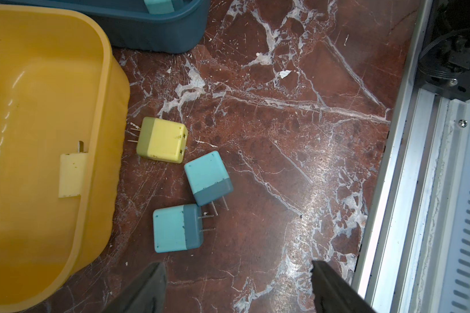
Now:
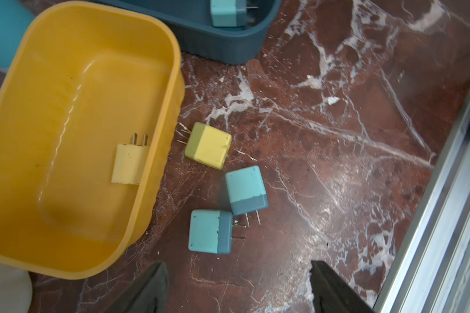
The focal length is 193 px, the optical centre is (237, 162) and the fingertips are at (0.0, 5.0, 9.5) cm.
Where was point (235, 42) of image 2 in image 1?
[171, 26]
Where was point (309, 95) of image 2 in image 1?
[260, 72]
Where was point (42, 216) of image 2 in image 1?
out of view
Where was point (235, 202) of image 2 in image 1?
[198, 192]
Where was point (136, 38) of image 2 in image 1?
[63, 39]
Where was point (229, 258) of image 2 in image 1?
[203, 252]
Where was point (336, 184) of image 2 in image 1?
[300, 155]
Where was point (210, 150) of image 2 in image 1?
[163, 143]
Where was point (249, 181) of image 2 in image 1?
[209, 168]
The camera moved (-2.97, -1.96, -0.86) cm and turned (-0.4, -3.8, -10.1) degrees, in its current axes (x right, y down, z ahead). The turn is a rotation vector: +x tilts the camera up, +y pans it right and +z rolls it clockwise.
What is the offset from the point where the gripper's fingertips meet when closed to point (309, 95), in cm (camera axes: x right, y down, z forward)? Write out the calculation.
In image 1: (260, 72)
Lens distortion: small
Corrected for the turn = (260, 72) rotated by (0.4, 3.8, 10.1) degrees = (289, 76)
Disparity in x = 289 - 309 = -20 px
Pixels from centre = 289 - 237 = 52 px
Depth = (focal length × move right - pixels from centre × move ahead) / disparity = (193 × (-2.97) - 52 × (-0.86)) / (-20) = (-573.21 - (-44.72)) / (-20) = -528.49 / (-20) = 26.4 cm
Right of the camera ≈ 9.8 cm
Down from the camera ≈ -8.7 cm
Offset = (right, down, depth) - fingertips = (9.8, -8.7, 26.4) - (0.0, 5.0, 9.5) = (9.8, -13.7, 16.9) cm
Would closing now pinch that exact spot? no
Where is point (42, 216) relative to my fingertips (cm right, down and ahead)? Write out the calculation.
In image 1: out of view, so can't triangulate
Depth by eye ≈ 22.5 cm
Right of the camera ≈ -22.9 cm
Down from the camera ≈ 5.9 cm
Offset = (right, down, depth) - fingertips = (-22.9, 5.9, 22.5) - (0.0, 5.0, 9.5) = (-22.9, 0.9, 13.0) cm
Would closing now pinch that exact spot? no
